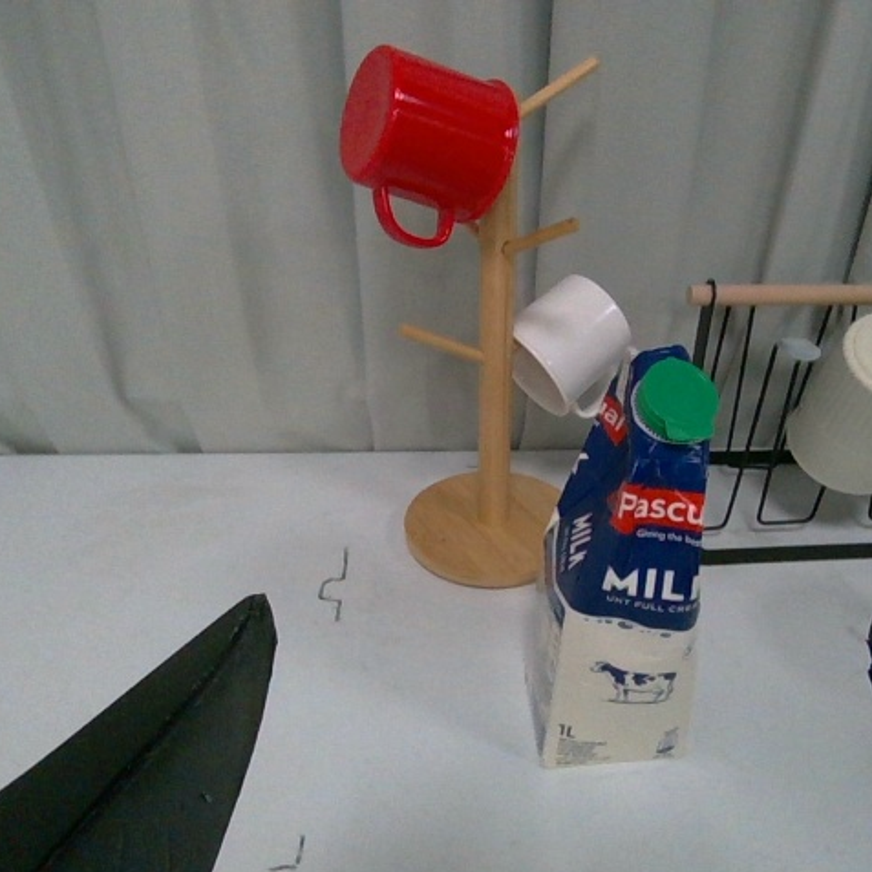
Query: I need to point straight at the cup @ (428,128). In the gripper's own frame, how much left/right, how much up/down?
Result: left 38 millimeters, up 29 millimeters
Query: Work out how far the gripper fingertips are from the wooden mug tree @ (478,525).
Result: 421 millimeters
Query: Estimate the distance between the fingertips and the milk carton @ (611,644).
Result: 223 millimeters
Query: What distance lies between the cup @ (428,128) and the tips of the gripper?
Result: 297 millimeters
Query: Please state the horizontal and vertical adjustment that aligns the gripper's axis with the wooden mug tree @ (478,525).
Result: left 18 millimeters, down 238 millimeters
